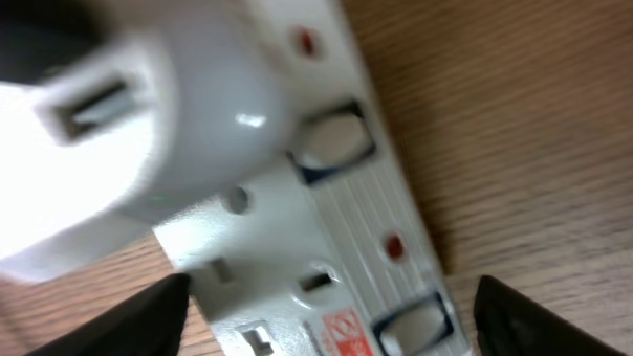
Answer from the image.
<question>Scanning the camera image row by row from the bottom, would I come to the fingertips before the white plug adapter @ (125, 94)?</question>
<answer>yes</answer>
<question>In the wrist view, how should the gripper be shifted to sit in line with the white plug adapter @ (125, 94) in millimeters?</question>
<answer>33mm left; 59mm up</answer>
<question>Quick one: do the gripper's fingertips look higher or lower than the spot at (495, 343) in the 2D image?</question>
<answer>higher</answer>
